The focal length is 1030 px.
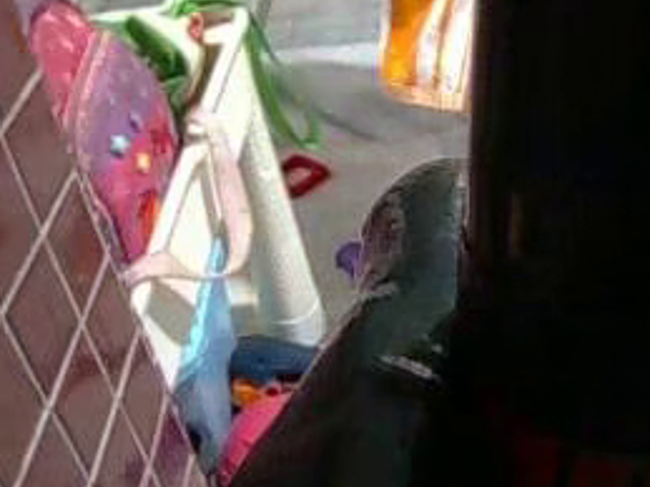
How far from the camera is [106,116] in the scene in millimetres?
715

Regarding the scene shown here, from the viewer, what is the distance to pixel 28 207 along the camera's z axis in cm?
44.4

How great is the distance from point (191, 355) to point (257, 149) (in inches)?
8.05

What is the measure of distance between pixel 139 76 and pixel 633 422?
0.743 metres

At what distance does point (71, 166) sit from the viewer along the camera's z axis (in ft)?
1.593

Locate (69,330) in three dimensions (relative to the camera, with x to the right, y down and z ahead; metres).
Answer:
(-0.107, 0.037, 0.470)

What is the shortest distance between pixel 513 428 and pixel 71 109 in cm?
66.1

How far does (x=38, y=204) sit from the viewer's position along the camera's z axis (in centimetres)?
45.1

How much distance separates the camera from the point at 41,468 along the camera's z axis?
43.0 centimetres

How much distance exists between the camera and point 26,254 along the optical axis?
0.437m

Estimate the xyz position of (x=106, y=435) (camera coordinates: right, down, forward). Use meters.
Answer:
(-0.096, 0.087, 0.493)

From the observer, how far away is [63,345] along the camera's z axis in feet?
1.517

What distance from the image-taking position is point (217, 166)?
2.727 ft

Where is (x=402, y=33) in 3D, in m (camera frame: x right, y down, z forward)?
(0.074, -0.198, 0.962)

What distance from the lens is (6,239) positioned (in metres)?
0.422
